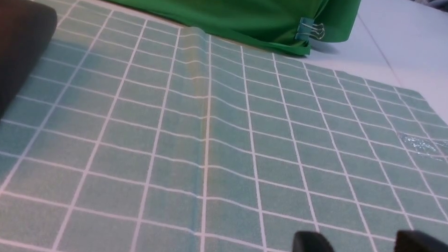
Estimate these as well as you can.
<question>Length of the straight line joining the point at [193, 54] and the binder clip near [311, 31] (meters)?</question>
<answer>0.217 meters</answer>
<question>camera to the point at [432, 154] distance pls
Answer in meters.</question>
<answer>0.525 meters</answer>
<question>Depth estimate for the point at [2, 10], please. Answer in meters.</question>
<answer>0.405 meters</answer>
<question>What's the camera depth reading for the binder clip near [311, 31] (meters)?</question>
<answer>0.676 meters</answer>
<question>depth of the point at [390, 77]
Answer in meters.</question>
<answer>0.739 meters</answer>
